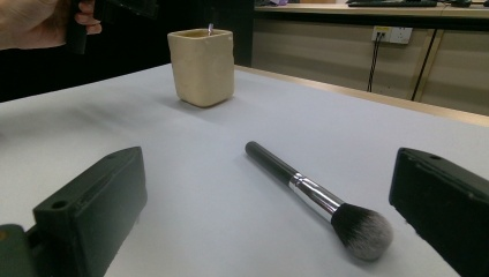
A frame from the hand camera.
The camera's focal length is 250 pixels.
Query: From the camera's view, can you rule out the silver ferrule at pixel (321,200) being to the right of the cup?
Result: No
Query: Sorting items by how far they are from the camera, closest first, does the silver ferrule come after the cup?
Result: No
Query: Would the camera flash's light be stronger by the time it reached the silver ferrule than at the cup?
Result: Yes
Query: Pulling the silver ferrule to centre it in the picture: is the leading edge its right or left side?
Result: Left
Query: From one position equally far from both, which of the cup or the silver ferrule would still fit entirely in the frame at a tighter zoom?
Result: The silver ferrule
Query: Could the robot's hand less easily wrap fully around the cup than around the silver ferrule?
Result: Yes
